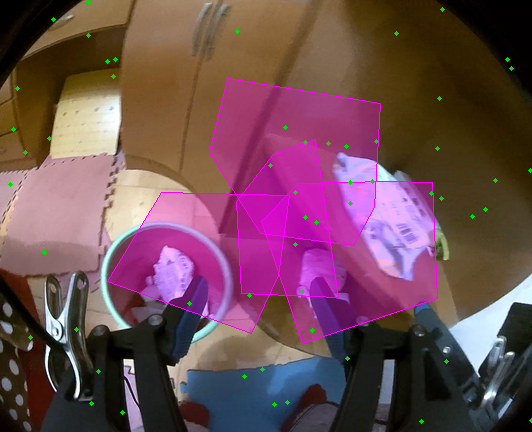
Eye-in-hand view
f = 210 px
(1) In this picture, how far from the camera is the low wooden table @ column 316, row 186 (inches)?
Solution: ~10.7 inches
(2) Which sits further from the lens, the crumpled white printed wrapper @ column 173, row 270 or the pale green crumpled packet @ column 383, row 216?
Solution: the crumpled white printed wrapper
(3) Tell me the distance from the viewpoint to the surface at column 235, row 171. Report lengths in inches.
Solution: ~16.1 inches
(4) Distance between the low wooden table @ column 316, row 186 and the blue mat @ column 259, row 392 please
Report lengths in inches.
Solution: ~22.0 inches
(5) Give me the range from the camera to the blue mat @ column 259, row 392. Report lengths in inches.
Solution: ~17.3 inches
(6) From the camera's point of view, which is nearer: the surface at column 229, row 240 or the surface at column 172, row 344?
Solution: the surface at column 172, row 344
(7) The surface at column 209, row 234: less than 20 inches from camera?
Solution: nope
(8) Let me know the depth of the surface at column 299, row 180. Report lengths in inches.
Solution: ~10.4 inches
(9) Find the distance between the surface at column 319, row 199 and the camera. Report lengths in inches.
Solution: ~10.1 inches
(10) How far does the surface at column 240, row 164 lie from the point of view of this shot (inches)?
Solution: ~15.2 inches
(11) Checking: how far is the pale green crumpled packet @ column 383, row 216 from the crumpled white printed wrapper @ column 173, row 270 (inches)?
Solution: ~16.8 inches
